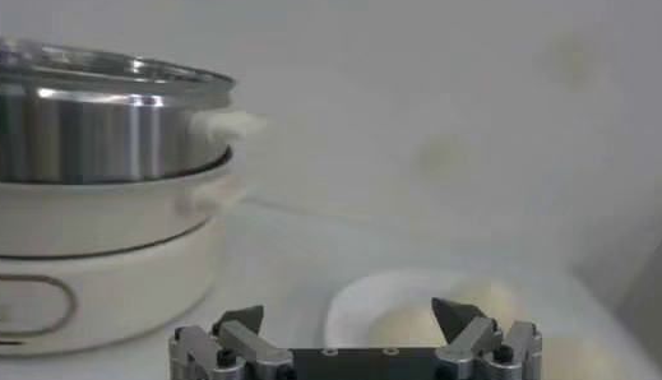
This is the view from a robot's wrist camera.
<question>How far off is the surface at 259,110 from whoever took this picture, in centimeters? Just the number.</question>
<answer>68.0</answer>
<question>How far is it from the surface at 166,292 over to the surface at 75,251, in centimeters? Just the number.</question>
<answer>8.1</answer>
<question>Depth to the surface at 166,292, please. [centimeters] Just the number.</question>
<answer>34.0</answer>
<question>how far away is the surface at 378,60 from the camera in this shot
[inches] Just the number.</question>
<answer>25.1</answer>
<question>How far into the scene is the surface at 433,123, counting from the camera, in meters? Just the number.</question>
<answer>0.642</answer>
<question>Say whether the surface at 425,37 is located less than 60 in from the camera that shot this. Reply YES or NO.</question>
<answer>YES</answer>
